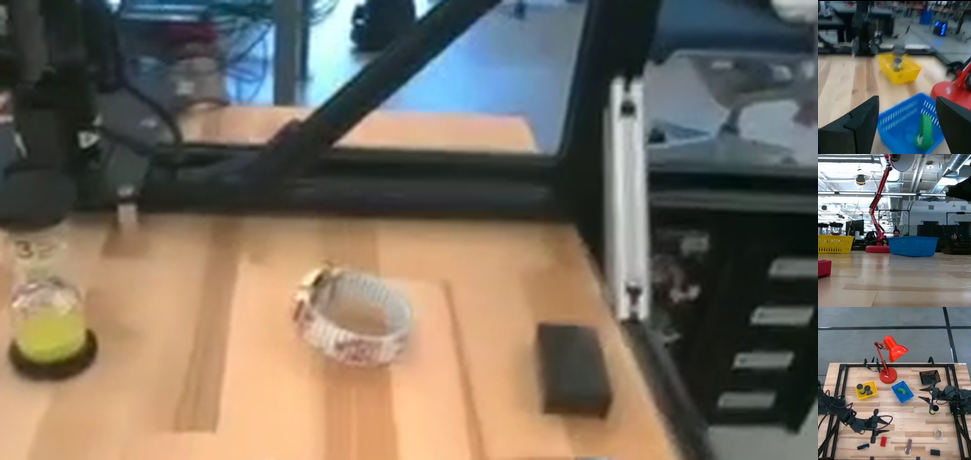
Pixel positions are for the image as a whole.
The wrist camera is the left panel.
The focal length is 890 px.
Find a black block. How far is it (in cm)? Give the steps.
Position in the image: (573, 365)
Edges: (540, 369), (608, 369)
Size in pixels = 608 − 540 = 68 px
Real size ≈ 3.7 cm
Depth = focal length × real size / size in pixels = 890 × 3.7 / 68 = 48.4 cm
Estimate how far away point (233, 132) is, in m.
0.71
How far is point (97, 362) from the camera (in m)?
0.48
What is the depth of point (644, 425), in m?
0.46
